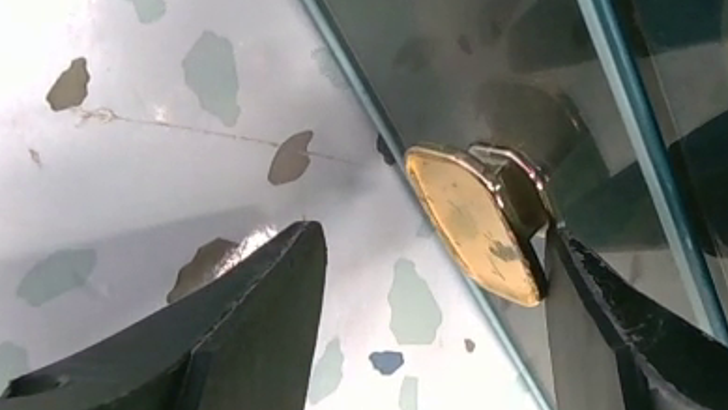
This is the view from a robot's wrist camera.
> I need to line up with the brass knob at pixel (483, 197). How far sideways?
Right: 1.0cm.
